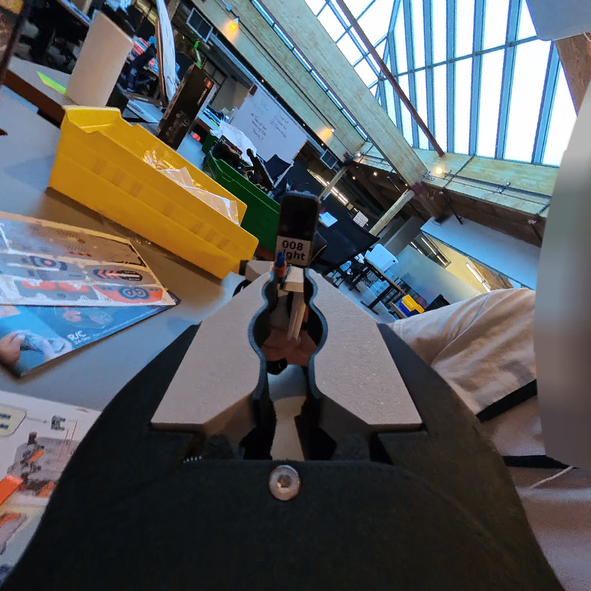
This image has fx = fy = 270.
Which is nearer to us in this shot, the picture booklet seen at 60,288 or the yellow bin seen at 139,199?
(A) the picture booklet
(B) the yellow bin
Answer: A
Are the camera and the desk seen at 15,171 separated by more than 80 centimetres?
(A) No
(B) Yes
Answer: A
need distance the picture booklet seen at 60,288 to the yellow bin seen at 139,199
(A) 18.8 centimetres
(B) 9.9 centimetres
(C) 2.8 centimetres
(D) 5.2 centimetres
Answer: A
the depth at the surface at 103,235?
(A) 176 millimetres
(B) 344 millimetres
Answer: B
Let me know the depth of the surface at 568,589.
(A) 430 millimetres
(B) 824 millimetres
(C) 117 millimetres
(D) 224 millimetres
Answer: D
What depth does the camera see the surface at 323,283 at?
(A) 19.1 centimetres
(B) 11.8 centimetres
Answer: B
